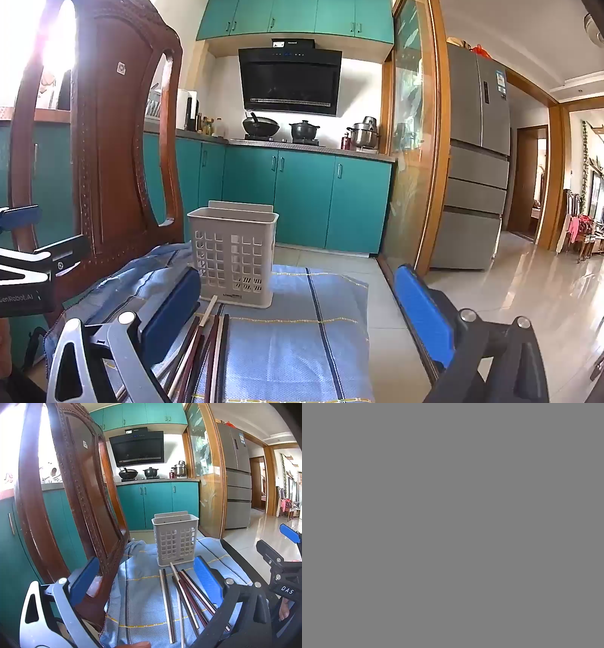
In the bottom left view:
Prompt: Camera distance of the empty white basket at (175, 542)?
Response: Looks like 36.1 cm.

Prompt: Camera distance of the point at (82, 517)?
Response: Looks like 20.6 cm.

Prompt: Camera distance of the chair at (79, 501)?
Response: Looks like 19.8 cm.

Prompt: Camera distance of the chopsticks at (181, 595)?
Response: Looks like 25.2 cm.

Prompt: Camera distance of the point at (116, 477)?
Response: Looks like 194.4 cm.

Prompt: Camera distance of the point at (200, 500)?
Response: Looks like 161.7 cm.

